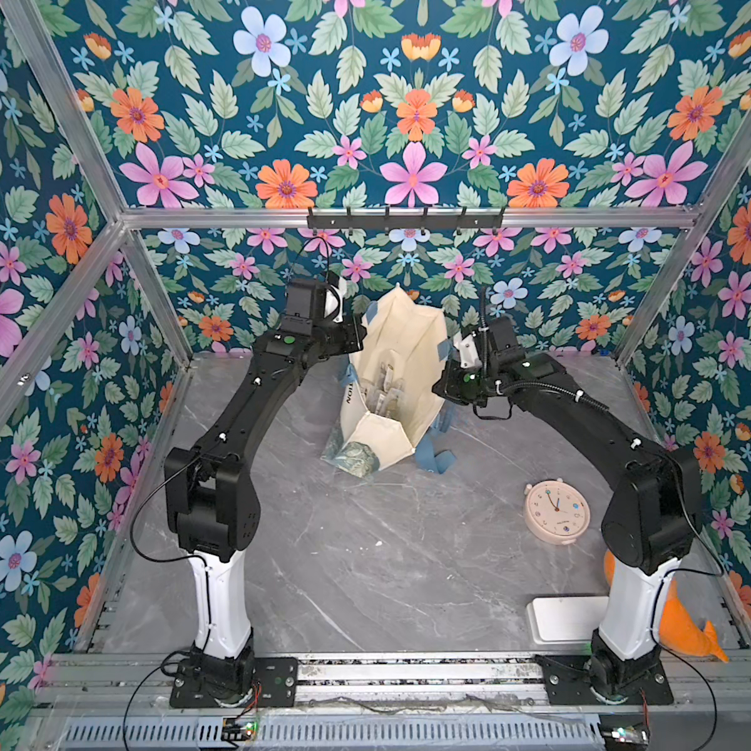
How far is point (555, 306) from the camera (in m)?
1.151
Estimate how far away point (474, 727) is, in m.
0.719
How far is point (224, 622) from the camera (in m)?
0.617
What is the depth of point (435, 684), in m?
0.768
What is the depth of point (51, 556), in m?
0.802
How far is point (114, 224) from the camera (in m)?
0.941
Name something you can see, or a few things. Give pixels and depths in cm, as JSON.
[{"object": "aluminium base rail", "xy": [81, 701], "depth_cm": 75.1}, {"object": "black hook rail", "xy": [349, 220], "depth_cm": 94.4}, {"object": "pink round alarm clock", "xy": [557, 510], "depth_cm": 92.4}]
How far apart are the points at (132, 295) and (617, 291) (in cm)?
113.8
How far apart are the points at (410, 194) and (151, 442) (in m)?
0.836
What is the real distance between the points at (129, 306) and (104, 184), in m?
0.255
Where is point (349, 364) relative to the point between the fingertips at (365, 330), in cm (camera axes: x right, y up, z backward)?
-2.8, -7.0, 5.9
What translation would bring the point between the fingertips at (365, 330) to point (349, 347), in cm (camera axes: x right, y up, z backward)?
-2.6, -4.3, 9.1
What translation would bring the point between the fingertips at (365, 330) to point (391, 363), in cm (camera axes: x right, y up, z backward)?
5.5, -4.7, -21.9
